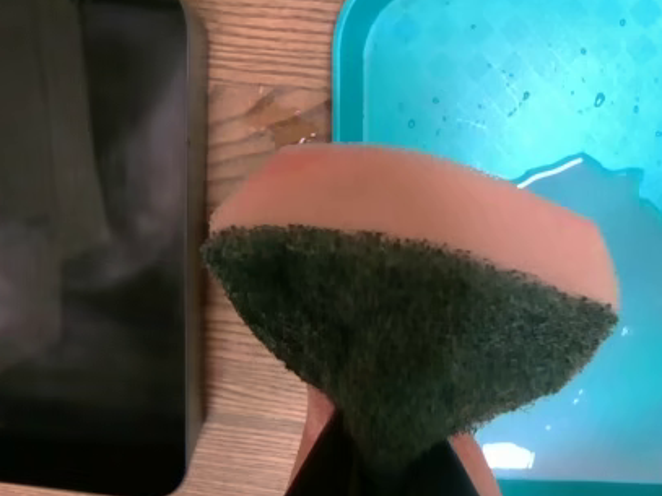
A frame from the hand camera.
depth of the spot at pixel (127, 41)
(Unit: cm)

28.0 centimeters

How far away does the spot at pixel (248, 28) sit from the point where this was shot? (Unit: cm)

27.2 centimeters

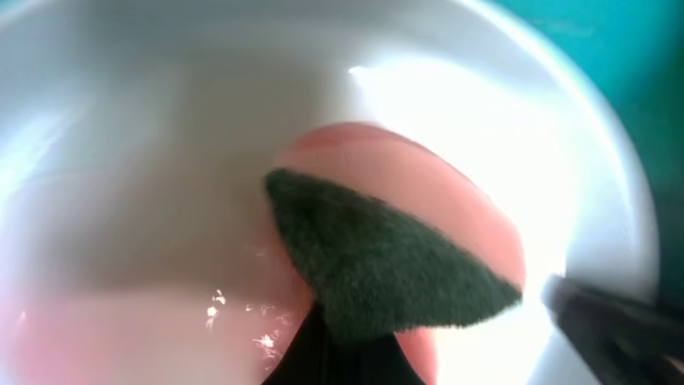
depth of the spot at pixel (450, 88)
(Unit: cm)

8.1 centimeters

How far away does the spot at pixel (317, 119) sit from the point where this was shot? (Unit: cm)

8.1 centimeters

